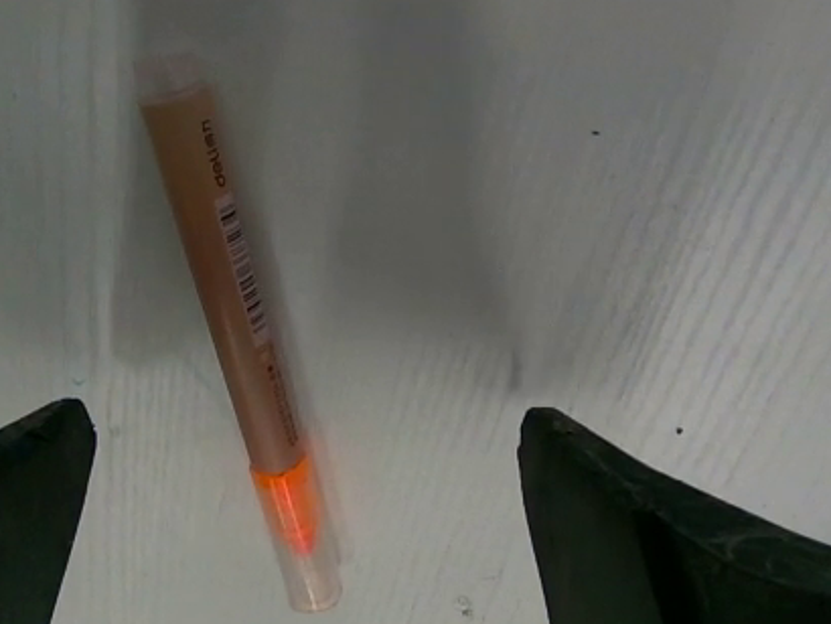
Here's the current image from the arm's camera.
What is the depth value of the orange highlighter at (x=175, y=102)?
Roughly 13.2cm.

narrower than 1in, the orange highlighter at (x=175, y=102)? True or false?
true

